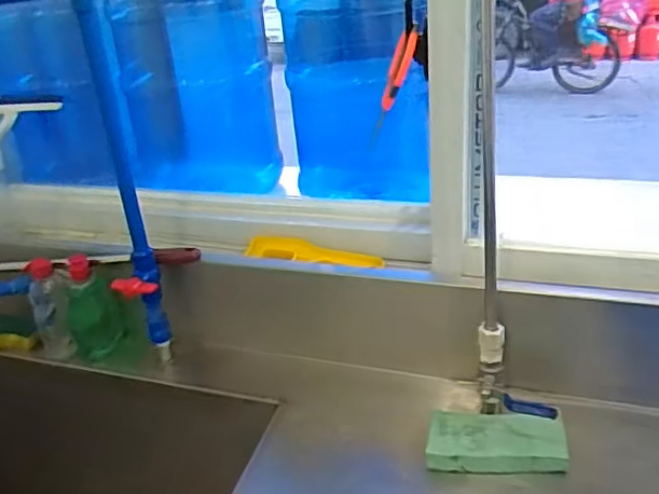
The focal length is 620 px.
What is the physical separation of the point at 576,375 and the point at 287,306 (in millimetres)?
389

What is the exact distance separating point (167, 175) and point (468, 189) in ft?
1.916

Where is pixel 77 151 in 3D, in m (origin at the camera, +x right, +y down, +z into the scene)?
(-0.475, -0.180, 1.156)

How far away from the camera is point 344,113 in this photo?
986 mm

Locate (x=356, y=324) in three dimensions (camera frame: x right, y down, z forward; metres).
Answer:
(0.037, 0.104, 0.853)

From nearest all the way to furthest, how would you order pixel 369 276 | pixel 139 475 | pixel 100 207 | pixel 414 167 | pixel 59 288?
1. pixel 369 276
2. pixel 59 288
3. pixel 414 167
4. pixel 100 207
5. pixel 139 475

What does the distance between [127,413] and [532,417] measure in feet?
3.028

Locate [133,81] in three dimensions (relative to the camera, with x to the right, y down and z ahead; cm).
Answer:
(-34.2, -28.9, 106.0)

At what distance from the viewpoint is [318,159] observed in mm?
1044

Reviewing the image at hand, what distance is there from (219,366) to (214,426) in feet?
1.943

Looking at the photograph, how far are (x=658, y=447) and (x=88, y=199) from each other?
0.944 meters

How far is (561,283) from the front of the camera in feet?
2.509

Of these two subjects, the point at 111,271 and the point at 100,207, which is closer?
the point at 111,271

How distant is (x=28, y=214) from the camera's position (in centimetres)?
103.0

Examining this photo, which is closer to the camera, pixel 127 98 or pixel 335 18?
pixel 335 18

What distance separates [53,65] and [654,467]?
1.109m

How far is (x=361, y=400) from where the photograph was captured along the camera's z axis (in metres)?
0.814

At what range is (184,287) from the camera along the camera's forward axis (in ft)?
2.887

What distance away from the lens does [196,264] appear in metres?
0.849

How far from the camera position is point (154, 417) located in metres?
1.392

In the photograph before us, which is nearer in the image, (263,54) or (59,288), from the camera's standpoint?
(59,288)

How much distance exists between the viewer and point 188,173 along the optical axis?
44.96 inches

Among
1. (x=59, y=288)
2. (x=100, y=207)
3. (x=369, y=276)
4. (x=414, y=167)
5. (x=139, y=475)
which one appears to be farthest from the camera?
(x=139, y=475)
